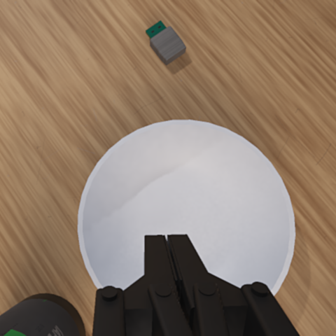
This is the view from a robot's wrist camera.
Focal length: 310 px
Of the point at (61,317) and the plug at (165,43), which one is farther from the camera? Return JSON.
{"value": "plug at (165,43)"}
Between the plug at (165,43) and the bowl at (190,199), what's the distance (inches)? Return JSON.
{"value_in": 4.5}
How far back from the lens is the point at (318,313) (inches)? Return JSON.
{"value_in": 8.5}
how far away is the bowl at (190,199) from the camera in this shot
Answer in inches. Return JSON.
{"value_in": 8.6}
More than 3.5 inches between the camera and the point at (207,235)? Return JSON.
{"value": true}
